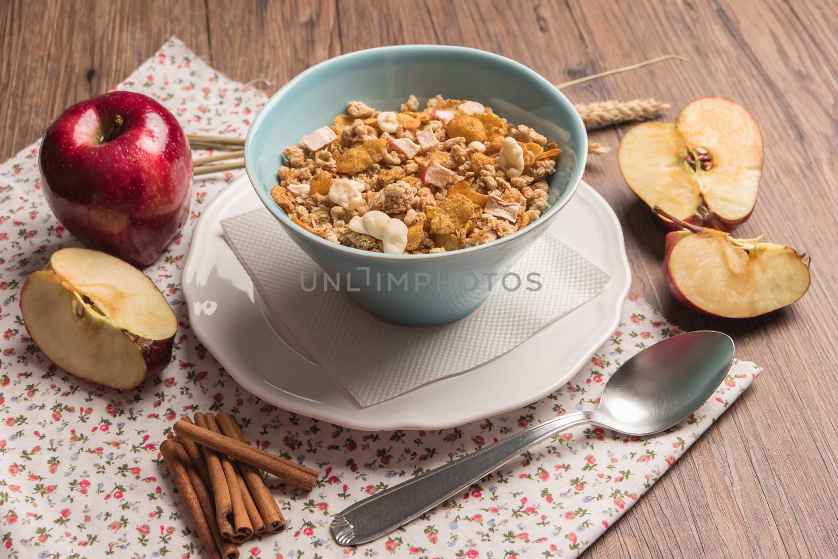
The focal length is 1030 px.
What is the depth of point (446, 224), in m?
0.428
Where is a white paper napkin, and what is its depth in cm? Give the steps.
Pixel: (399, 346)
Opposite edges: (268, 306), (593, 296)
Span in the image = √((593 - 268)² + (306 - 296)²) = 325 px
Real span ≈ 14.9 cm
Depth = focal length × real span / span in the image = 1030 × 14.9 / 325 = 47.2 cm
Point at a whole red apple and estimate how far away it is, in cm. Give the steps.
Pixel: (118, 175)
Opposite edges: (91, 100), (150, 262)
Span in the image = √((150 - 91)² + (262 - 100)²) = 172 px
Real span ≈ 8.3 cm
Depth = focal length × real span / span in the image = 1030 × 8.3 / 172 = 49.7 cm
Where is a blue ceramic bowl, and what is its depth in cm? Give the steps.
Pixel: (388, 90)
Opposite edges: (252, 123), (561, 206)
Span in the image = √((561 - 252)² + (206 - 123)²) = 320 px
Real span ≈ 14.4 cm
Depth = focal length × real span / span in the image = 1030 × 14.4 / 320 = 46.4 cm
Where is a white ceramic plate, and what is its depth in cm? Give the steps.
Pixel: (417, 404)
Opposite edges: (193, 327), (612, 330)
Span in the image = √((612 - 193)² + (330 - 327)²) = 419 px
Real span ≈ 18.7 cm
Depth = focal length × real span / span in the image = 1030 × 18.7 / 419 = 46.0 cm
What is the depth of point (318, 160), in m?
0.461
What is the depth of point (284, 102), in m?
0.462
